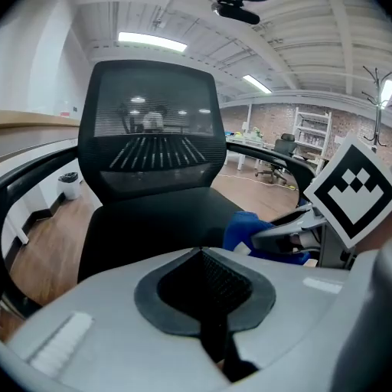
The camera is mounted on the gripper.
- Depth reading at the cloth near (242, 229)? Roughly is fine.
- 18 centimetres
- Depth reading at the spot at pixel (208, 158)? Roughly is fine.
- 43 centimetres
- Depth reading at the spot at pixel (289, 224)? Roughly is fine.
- 12 centimetres
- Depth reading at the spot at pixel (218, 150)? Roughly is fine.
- 42 centimetres
